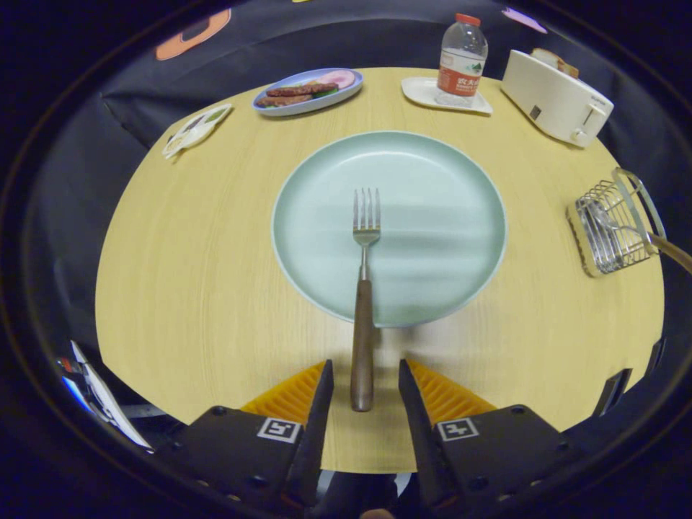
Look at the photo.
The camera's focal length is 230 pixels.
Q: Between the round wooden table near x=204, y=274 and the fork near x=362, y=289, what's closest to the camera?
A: the fork
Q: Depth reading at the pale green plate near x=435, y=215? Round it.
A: ~20 cm
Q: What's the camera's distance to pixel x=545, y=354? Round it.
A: ~14 cm
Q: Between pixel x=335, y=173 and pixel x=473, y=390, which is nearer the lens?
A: pixel x=473, y=390
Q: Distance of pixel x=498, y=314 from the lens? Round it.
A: ~17 cm
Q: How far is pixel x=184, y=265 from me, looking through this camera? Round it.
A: ~24 cm
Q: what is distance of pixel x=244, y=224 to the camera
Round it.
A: ~24 cm
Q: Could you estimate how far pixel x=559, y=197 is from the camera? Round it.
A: ~19 cm
